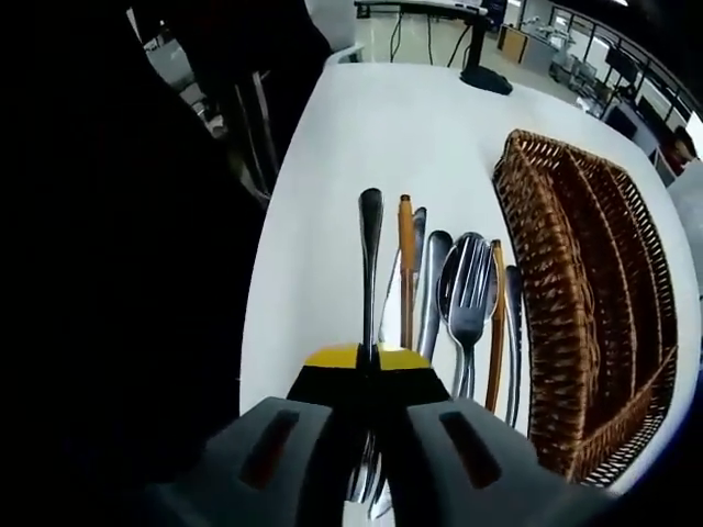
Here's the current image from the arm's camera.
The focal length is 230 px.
Along the optical axis, the white table near (331, 165) is offset behind the spot at pixel (515, 267) by 0.048m.
From where the picture was taken, the spot at pixel (400, 302) is about 0.141m away.
Comparing the spot at pixel (354, 172) with the spot at pixel (469, 134), the nearer to the camera is the spot at pixel (354, 172).
The spot at pixel (359, 46) is at a depth of 0.597m.
The straight-line distance between the spot at pixel (354, 172) and the white table near (331, 165) is 0.025m.
